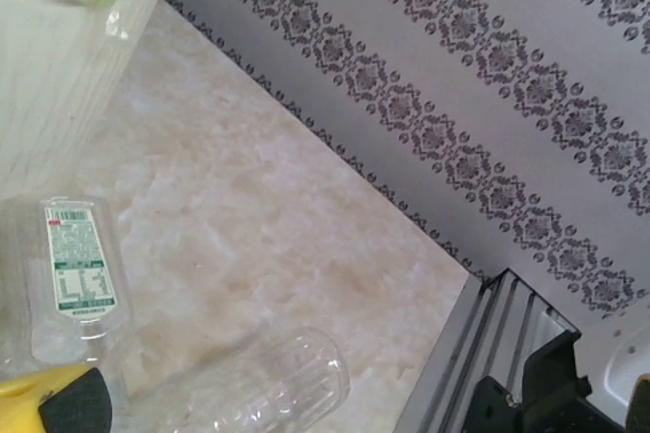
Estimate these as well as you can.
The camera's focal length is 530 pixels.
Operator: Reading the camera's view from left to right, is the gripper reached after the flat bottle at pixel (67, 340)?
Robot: yes
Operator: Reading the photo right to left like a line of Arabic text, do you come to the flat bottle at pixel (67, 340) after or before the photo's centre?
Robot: after
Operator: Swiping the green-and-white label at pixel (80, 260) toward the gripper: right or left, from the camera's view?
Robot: right
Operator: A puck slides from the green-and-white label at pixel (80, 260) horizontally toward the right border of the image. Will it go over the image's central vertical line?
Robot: yes
